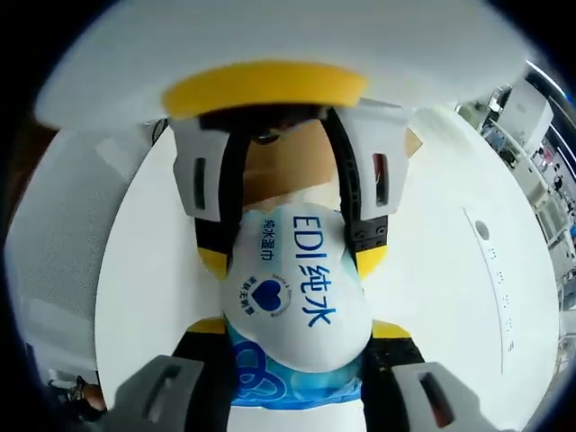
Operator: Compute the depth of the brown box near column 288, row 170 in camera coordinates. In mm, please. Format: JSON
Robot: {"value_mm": 187}
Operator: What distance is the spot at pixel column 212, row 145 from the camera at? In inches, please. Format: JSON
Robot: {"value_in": 2.6}
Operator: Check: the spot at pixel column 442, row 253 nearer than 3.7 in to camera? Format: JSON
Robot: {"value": false}
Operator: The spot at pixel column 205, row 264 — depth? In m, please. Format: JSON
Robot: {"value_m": 0.111}
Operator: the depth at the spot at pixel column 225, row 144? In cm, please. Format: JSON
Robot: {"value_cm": 6.6}
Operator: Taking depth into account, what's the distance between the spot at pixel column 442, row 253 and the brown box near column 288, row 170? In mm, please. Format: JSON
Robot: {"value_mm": 208}
